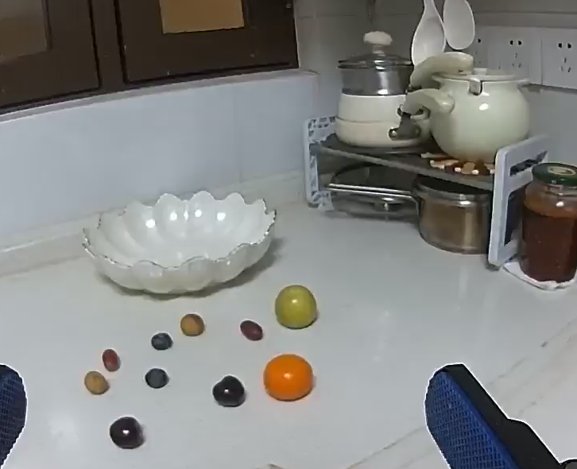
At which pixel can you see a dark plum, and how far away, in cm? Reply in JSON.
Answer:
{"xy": [128, 432], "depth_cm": 37.7}

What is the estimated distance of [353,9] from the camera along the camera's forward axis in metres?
0.918

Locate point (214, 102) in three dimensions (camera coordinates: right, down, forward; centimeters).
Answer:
(-12.6, -23.0, 83.1)

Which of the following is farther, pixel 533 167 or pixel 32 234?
pixel 32 234

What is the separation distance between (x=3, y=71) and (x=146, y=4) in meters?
0.277

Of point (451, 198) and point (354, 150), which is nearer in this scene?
point (451, 198)

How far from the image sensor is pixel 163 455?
14.72 inches

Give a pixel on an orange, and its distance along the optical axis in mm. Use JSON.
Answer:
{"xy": [288, 377], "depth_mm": 432}

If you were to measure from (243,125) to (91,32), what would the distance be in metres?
0.321

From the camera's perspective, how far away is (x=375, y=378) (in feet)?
1.522

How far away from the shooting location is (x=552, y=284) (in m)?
0.590

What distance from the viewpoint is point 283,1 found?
0.909m

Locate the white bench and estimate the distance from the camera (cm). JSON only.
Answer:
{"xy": [378, 312], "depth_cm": 57.9}

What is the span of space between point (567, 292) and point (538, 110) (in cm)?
29.7

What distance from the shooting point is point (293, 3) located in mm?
913

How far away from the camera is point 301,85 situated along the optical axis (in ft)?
2.988

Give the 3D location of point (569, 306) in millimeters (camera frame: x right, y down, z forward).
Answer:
(361, 92, 550)

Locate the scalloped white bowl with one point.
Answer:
(180,252)

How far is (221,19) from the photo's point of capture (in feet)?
2.861

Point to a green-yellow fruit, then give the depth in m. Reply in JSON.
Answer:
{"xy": [296, 308], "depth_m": 0.543}

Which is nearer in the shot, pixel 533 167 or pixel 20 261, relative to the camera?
pixel 533 167

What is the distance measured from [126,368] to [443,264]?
1.489ft
